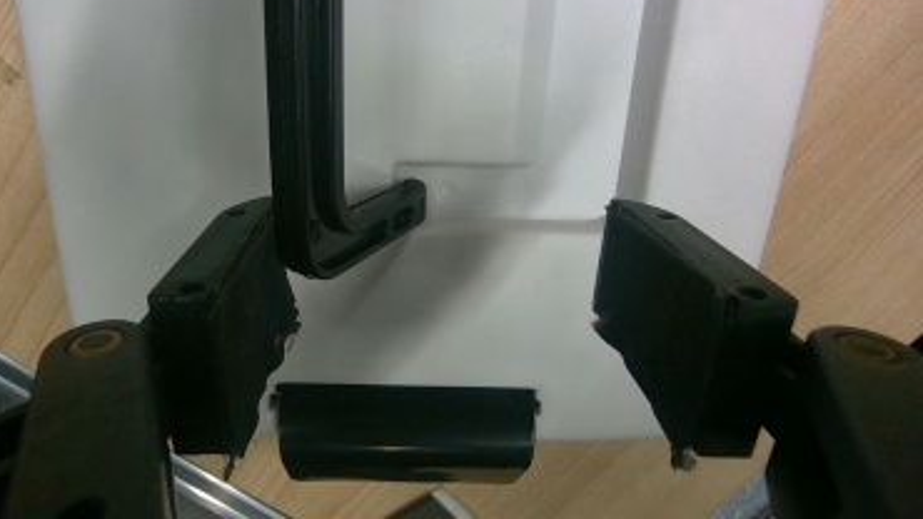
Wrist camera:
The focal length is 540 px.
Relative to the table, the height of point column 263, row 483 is 0 millimeters.
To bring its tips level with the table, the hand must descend 45 millimeters.
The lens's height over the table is 151 millimeters.
